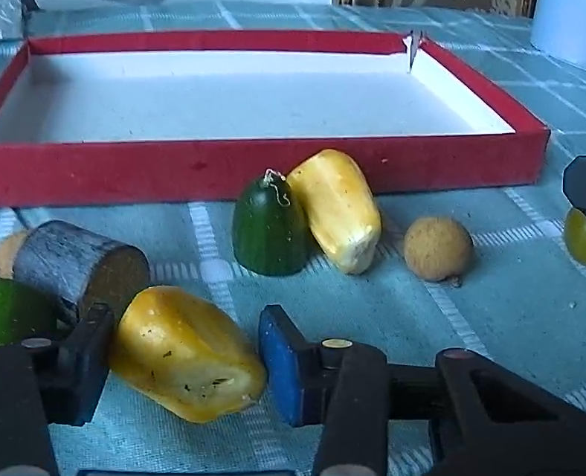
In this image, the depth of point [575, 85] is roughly 50.8 cm.
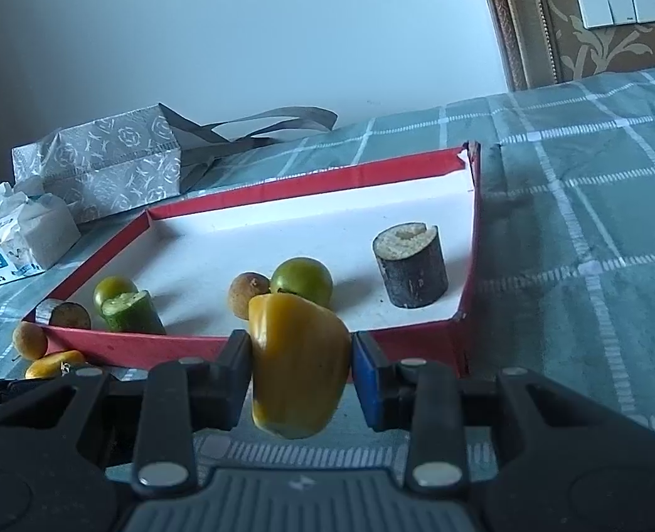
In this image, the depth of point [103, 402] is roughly 7.8 cm.
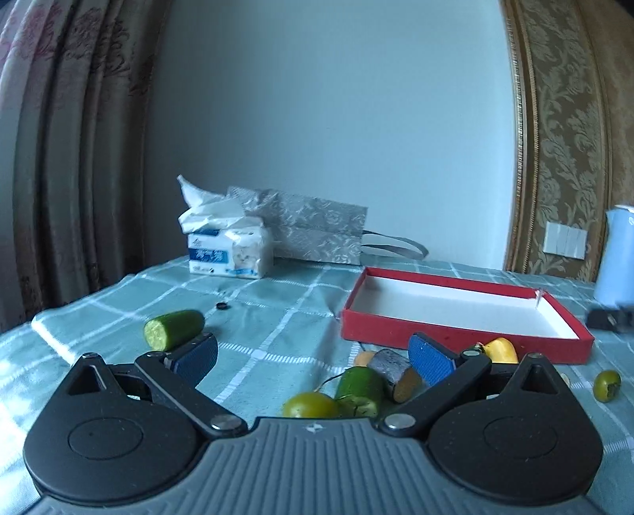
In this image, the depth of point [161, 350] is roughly 24.5 cm.
